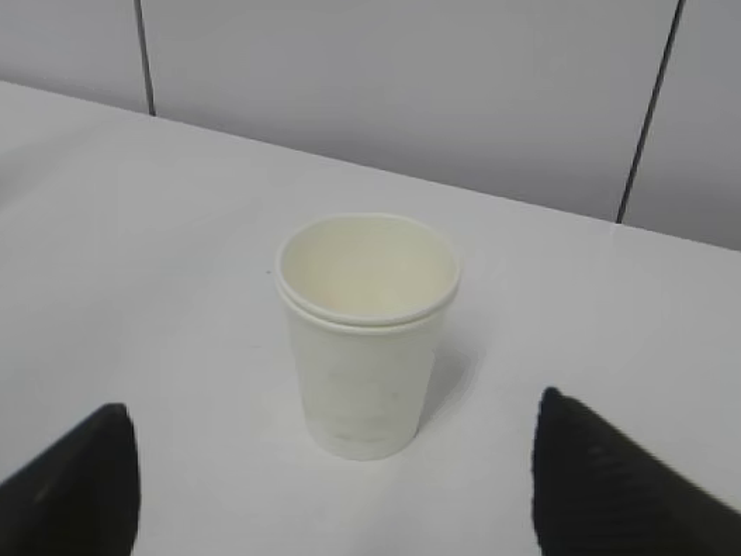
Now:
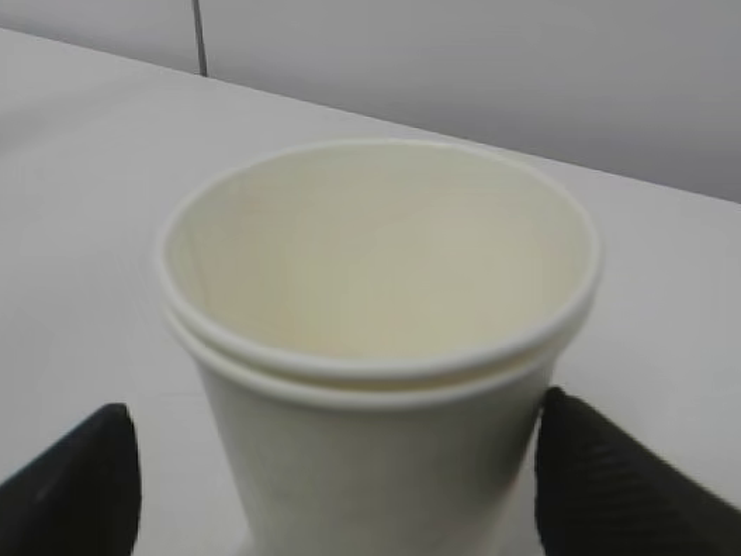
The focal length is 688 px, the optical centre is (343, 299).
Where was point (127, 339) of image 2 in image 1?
[192, 323]
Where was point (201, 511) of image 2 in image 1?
[273, 406]
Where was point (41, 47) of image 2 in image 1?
[5, 90]
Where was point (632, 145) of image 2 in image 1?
[479, 167]
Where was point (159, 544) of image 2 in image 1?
[257, 422]
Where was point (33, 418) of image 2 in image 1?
[157, 372]
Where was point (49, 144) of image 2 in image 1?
[63, 185]
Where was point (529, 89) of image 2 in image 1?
[410, 130]
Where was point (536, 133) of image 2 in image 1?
[417, 159]
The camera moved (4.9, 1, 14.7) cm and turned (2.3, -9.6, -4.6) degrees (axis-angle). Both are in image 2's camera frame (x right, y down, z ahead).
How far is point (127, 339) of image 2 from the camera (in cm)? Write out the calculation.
In image 1: (192, 323)
Lens distortion: small
Corrected for the turn = (192, 323) rotated by (-2.3, 9.6, 4.6) degrees = (307, 343)
Disparity in x = 307 - 127 = 180 px
Pixels from centre = 307 - 343 = -36 px
Depth = (focal length * move right - pixels from centre * move ahead) / disparity = (688 * 4.9 - (-36) * 14.7) / 180 = (3371.2 - (-529.2)) / 180 = 3900.4 / 180 = 21.7 cm
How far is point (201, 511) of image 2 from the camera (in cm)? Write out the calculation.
In image 1: (273, 406)
Lens distortion: small
Corrected for the turn = (273, 406) rotated by (-2.3, 9.6, 4.6) degrees = (379, 433)
Disparity in x = 379 - 201 = 178 px
Pixels from centre = 379 - 343 = 36 px
Depth = (focal length * move right - pixels from centre * move ahead) / disparity = (688 * 4.9 - 36 * 14.7) / 178 = (3371.2 - 529.2) / 178 = 2842 / 178 = 16.0 cm
